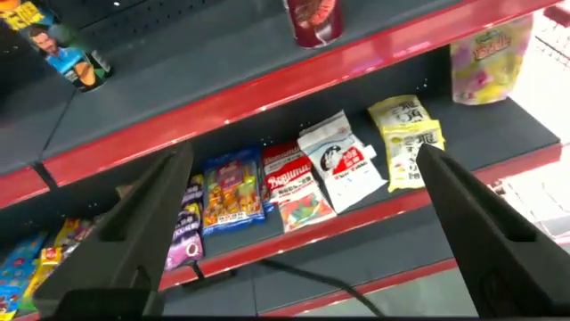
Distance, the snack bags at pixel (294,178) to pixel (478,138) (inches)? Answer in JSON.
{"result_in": 17.8}
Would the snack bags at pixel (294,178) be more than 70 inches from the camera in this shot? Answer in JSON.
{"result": false}
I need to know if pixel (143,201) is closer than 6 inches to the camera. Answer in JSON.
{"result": true}
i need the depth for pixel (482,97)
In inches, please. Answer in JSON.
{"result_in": 29.1}
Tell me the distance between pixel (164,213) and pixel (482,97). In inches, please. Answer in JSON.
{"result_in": 33.9}
